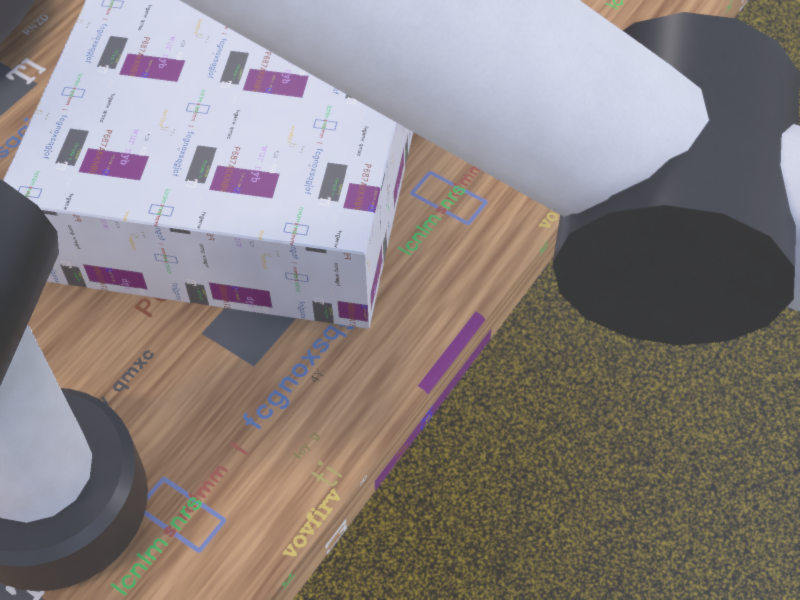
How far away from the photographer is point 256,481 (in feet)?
1.609

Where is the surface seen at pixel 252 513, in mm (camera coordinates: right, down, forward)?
(-60, 87, 483)

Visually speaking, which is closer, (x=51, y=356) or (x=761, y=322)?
(x=761, y=322)

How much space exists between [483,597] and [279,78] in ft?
2.669

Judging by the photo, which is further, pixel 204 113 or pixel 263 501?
pixel 204 113

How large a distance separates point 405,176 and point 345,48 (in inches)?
13.63

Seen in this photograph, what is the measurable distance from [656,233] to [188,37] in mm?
336

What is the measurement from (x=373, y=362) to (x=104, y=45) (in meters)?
0.193

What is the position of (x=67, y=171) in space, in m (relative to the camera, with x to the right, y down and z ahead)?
(-0.142, -0.055, 0.507)

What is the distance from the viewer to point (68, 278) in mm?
539

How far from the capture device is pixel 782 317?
4.628 ft

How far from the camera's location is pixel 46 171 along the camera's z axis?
507 millimetres

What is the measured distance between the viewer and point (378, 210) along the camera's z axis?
0.504 m

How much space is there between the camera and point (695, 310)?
29.4 centimetres

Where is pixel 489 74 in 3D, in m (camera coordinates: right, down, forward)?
(0.018, -0.046, 0.243)

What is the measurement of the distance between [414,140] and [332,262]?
124mm

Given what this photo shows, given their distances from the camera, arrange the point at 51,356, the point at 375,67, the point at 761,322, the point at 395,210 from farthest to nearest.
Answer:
the point at 395,210
the point at 51,356
the point at 761,322
the point at 375,67

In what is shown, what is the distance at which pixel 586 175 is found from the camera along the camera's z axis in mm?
267

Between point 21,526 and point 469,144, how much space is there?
10.58 inches

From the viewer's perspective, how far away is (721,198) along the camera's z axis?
26.4cm

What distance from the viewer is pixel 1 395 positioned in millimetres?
375

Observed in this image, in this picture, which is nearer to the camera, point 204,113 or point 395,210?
point 204,113

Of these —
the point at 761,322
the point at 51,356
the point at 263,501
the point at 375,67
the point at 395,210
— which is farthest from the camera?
the point at 395,210
